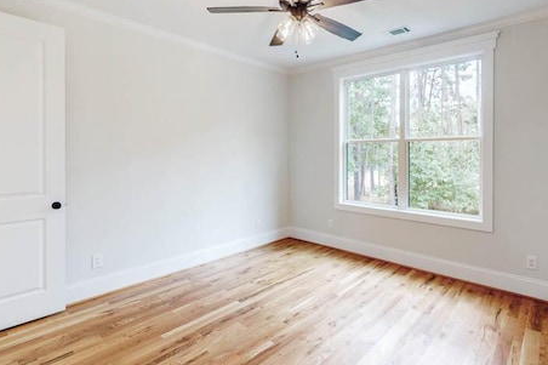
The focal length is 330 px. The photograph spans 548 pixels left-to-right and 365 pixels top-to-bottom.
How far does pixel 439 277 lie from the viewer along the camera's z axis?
141 inches

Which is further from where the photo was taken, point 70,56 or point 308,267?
point 308,267

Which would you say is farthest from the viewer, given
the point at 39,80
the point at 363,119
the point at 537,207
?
the point at 363,119

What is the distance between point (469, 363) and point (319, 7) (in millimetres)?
2491

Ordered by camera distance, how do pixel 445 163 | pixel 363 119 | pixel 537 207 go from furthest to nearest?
1. pixel 363 119
2. pixel 445 163
3. pixel 537 207

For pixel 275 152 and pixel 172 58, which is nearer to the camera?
pixel 172 58

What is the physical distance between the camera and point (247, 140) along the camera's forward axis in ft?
14.7

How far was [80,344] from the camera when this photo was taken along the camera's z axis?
2407mm

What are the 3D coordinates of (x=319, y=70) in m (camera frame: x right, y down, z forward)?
(0.65, -1.59, 4.60)

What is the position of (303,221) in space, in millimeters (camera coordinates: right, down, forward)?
(446, 557, 4990)

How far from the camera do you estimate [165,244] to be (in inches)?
144

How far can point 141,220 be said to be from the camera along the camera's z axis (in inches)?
136

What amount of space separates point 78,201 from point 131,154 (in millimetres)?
641

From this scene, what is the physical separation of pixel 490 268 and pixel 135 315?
10.9 ft

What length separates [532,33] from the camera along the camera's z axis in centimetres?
291

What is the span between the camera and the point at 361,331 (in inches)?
101

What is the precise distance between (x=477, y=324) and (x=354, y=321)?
37.0 inches

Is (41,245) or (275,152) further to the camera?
(275,152)

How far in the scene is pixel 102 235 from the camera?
10.4 ft

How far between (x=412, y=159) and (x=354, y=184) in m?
0.87

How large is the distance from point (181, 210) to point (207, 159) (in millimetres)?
682

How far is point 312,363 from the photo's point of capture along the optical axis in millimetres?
2210

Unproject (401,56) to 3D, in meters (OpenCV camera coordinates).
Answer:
(1.49, -1.48, 3.75)
